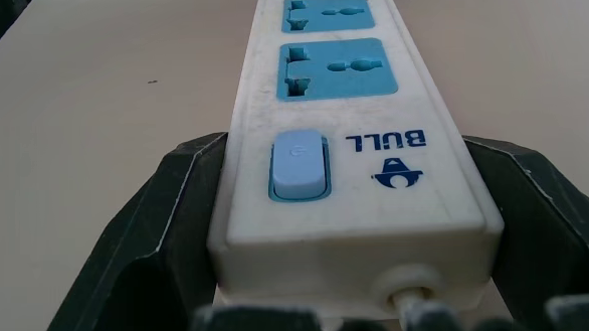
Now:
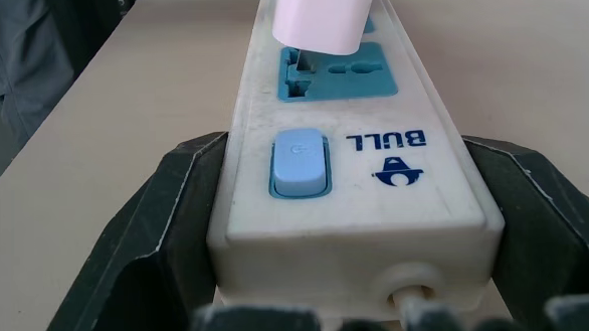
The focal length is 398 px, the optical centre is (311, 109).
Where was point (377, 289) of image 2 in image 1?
moved
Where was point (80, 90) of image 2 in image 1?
out of view
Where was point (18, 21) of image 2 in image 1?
out of view
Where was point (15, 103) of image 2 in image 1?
out of view
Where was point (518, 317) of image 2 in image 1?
on the gripper
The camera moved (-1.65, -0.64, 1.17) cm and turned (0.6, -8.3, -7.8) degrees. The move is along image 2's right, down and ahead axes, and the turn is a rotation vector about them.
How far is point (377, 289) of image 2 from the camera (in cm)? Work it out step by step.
In image 1: it moved, so can't triangulate
Estimated depth ~ 7.7 cm
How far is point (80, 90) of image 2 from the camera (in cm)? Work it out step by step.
In image 1: out of view, so can't triangulate
Estimated depth ~ 19.8 cm
